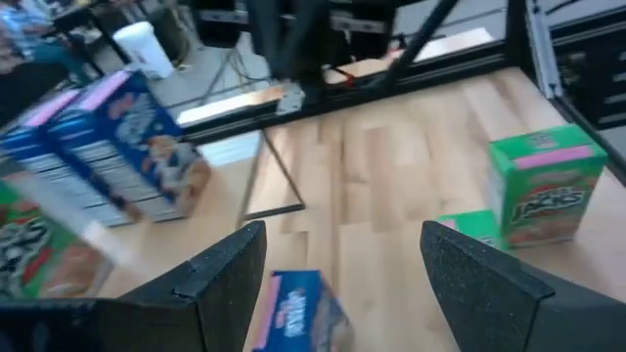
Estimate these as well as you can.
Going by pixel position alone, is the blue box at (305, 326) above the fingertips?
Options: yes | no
no
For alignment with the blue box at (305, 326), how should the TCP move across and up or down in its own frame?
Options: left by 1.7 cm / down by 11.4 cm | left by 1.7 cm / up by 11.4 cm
left by 1.7 cm / down by 11.4 cm
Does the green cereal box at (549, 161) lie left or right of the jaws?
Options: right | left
right
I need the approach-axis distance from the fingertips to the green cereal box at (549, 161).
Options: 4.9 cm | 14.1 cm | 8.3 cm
14.1 cm
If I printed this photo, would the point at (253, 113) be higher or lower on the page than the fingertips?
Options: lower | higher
higher
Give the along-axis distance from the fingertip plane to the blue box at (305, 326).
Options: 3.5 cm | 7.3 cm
7.3 cm
